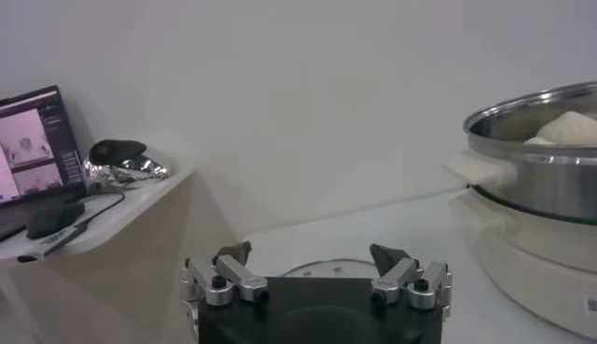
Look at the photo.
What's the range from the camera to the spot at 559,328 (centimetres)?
about 35.3 centimetres
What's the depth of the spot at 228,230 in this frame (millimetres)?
about 777 millimetres
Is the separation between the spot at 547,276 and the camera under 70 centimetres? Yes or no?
yes
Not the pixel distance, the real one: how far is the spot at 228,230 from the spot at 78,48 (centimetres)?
about 53.6 centimetres
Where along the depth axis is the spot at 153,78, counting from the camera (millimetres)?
about 682 millimetres
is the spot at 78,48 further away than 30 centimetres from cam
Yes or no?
yes
